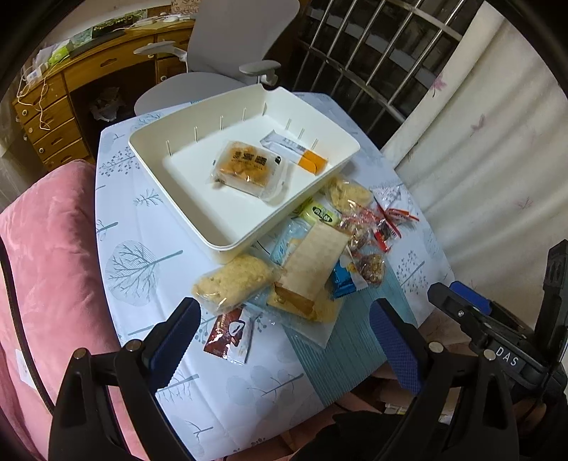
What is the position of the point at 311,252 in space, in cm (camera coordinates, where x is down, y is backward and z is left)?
(1.6, -28.2, -3.8)

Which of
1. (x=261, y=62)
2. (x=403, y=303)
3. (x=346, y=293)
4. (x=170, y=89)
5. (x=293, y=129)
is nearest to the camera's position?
(x=346, y=293)

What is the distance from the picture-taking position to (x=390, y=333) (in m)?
0.085

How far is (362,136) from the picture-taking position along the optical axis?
0.530 metres

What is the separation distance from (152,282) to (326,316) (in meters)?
0.242

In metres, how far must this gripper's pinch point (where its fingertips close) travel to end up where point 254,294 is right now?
0.138

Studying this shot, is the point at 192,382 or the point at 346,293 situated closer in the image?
the point at 192,382

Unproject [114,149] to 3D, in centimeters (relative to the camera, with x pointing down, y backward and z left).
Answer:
(-18.5, -31.8, 34.1)

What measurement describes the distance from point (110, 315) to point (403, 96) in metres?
0.943

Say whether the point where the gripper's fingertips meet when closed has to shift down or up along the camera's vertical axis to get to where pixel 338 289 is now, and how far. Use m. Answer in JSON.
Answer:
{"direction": "down", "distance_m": 0.033}

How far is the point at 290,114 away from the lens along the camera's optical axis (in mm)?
405

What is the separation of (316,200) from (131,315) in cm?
35.2

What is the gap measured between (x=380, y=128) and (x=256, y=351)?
78.2 cm

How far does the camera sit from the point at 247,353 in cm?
25.5

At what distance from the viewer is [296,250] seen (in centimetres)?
28.7

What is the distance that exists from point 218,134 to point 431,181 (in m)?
0.490

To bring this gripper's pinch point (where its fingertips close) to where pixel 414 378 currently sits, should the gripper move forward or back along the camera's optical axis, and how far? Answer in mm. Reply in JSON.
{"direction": "back", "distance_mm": 72}

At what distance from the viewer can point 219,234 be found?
30.8 centimetres

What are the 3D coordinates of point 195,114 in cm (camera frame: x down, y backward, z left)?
(-22.3, -31.8, 15.3)

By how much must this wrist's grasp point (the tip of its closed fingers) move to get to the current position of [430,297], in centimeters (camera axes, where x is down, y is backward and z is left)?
(1.3, -1.8, -12.5)

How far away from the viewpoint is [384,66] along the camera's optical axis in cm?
50.5

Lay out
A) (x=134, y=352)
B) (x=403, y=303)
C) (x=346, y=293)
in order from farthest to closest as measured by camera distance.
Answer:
(x=403, y=303), (x=346, y=293), (x=134, y=352)

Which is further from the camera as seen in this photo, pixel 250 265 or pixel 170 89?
pixel 170 89

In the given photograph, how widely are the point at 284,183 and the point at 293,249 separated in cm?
13.8

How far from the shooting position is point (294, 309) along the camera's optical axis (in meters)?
0.264

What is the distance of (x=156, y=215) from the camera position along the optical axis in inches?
11.61

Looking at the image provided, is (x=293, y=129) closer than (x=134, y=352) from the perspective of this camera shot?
No
